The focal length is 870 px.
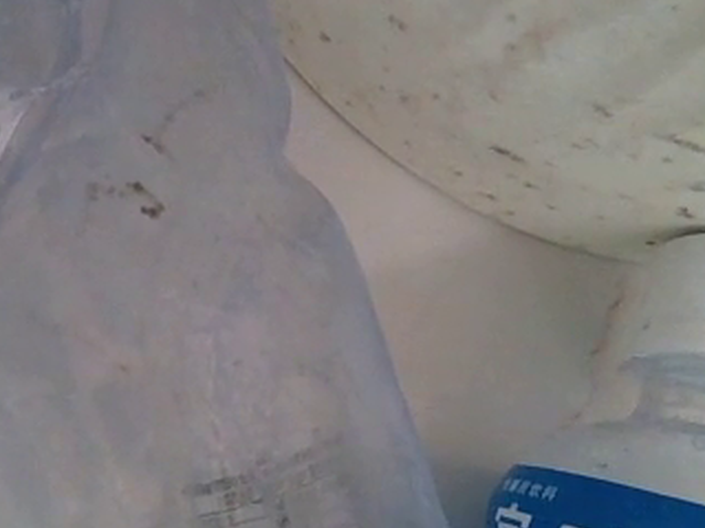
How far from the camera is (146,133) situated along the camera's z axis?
0.086 m

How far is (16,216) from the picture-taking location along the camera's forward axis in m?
0.082

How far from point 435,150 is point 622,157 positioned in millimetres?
35

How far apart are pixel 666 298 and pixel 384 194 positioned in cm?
5.3

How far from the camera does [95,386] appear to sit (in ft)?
0.249

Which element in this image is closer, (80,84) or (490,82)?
(80,84)

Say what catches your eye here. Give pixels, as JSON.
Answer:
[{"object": "clear bottle", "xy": [179, 445]}]

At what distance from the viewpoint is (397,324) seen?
166mm

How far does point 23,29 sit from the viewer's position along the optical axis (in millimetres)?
89

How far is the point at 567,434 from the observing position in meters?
0.140

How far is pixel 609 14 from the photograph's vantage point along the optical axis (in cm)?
10.4

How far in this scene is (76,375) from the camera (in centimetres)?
7.7

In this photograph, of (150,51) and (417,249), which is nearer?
(150,51)

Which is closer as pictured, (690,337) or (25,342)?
(25,342)

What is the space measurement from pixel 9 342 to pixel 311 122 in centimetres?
9.7

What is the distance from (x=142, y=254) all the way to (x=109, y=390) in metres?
0.013

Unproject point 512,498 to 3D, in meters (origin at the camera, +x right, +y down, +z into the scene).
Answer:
(0.025, 0.037, 0.137)

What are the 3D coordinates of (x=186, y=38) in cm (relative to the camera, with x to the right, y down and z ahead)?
(-1.8, -2.4, 9.4)
